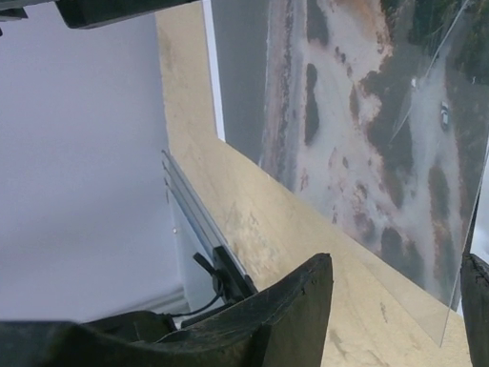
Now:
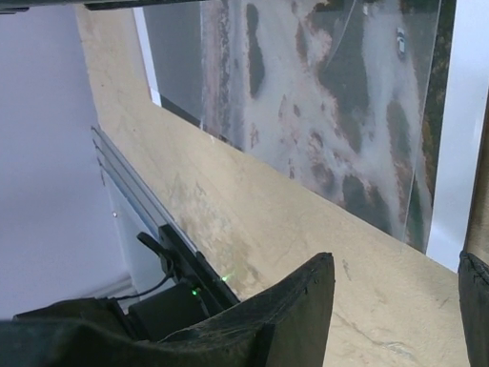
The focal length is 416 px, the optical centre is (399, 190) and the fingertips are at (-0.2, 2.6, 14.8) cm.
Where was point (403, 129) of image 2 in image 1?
[443, 192]
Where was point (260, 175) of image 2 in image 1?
[308, 215]
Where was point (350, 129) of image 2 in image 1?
[393, 185]
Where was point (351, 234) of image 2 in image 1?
[389, 280]
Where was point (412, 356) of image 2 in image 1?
out of view
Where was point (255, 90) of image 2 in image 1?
[309, 139]
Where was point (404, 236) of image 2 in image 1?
[437, 292]
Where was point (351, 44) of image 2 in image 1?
[399, 110]
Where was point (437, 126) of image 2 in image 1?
[474, 194]
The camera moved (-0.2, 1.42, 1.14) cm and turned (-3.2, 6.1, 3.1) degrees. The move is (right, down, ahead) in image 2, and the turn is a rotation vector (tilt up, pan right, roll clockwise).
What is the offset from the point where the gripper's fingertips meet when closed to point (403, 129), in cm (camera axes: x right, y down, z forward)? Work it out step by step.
In image 1: (443, 192)
Lens distortion: small
With the camera's turn undone = (443, 192) rotated by (3.2, -6.1, -3.1) degrees = (398, 168)
Parallax in y = 168 - 129 = 39 px
Pixels from centre = 168 - 190 = -22 px
Depth = (focal length * move down - pixels from centre * move ahead) / parallax = (416 * 1.42 - (-22) * 1.14) / 39 = (590.72 - (-25.08)) / 39 = 615.8 / 39 = 15.8 cm
Right of the camera = (x - centre x) * depth / focal length = (403 - 399) * 15.8 / 416 = 0.2 cm
Down from the camera = (y - centre y) * depth / focal length = (129 - 190) * 15.8 / 416 = -2.3 cm
Offset = (right, down, depth) - fingertips = (0.2, -2.3, 15.8) - (-0.2, 2.6, 14.8) = (0.4, -4.9, 1.0) cm
Would closing now pinch that exact spot? no
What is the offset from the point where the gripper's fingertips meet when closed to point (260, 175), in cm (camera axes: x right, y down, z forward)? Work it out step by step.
In image 1: (308, 215)
Lens distortion: small
With the camera's turn undone = (308, 215) rotated by (3.2, -6.1, -3.1) degrees = (261, 198)
Parallax in y = 198 - 175 = 23 px
Pixels from centre = 198 - 190 = 8 px
Depth = (focal length * move down - pixels from centre * move ahead) / parallax = (416 * 1.42 - 8 * 1.14) / 23 = (590.72 - 9.12) / 23 = 581.6 / 23 = 25.3 cm
Right of the camera = (x - centre x) * depth / focal length = (260 - 399) * 25.3 / 416 = -8.5 cm
Down from the camera = (y - centre y) * depth / focal length = (175 - 190) * 25.3 / 416 = -0.9 cm
Offset = (right, down, depth) - fingertips = (-8.5, -0.9, 25.3) - (-0.2, 2.6, 14.8) = (-8.3, -3.5, 10.5) cm
Would closing now pinch that exact spot? no
